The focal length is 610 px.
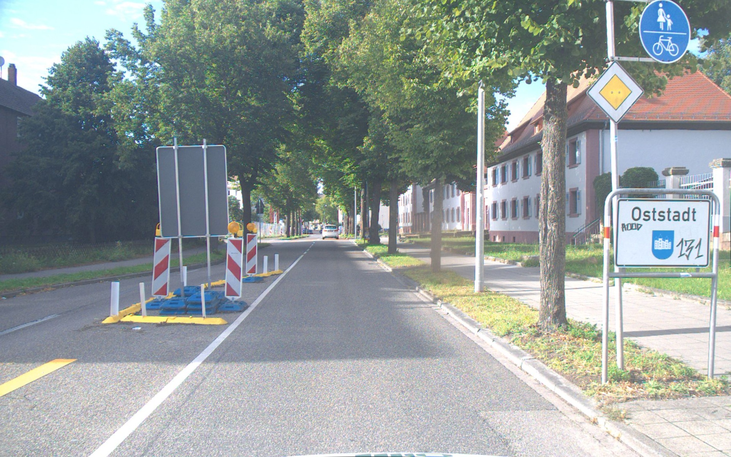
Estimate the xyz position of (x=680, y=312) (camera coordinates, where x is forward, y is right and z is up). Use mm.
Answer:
(9528, 4797, -1300)

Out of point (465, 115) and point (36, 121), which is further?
point (36, 121)

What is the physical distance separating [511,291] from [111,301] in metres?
8.13

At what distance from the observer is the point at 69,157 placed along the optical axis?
3649 cm

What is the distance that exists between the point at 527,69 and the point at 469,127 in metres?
9.25

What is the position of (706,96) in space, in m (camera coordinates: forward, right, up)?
(37.86, 20.66, 7.54)

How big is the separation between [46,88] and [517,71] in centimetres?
3754

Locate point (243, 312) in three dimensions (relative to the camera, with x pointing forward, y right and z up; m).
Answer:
(10.92, -2.27, -1.49)

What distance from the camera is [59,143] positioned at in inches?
1429

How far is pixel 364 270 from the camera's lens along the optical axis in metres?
21.1

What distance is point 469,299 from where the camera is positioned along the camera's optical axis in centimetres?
1178

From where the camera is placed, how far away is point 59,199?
35.9 metres

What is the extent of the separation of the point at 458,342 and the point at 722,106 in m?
36.3

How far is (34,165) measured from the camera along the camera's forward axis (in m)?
35.5

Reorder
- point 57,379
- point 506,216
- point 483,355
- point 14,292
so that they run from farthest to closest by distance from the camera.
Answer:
point 506,216, point 14,292, point 483,355, point 57,379

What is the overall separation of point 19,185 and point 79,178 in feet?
10.5

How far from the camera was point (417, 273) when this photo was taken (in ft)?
57.7

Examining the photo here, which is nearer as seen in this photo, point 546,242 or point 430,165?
point 546,242

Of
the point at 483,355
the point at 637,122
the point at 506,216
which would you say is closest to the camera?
the point at 483,355

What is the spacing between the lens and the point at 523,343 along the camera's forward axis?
752 cm

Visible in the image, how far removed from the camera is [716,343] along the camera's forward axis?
7229 millimetres

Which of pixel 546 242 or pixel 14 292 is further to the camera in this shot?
pixel 14 292

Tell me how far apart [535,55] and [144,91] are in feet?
75.3
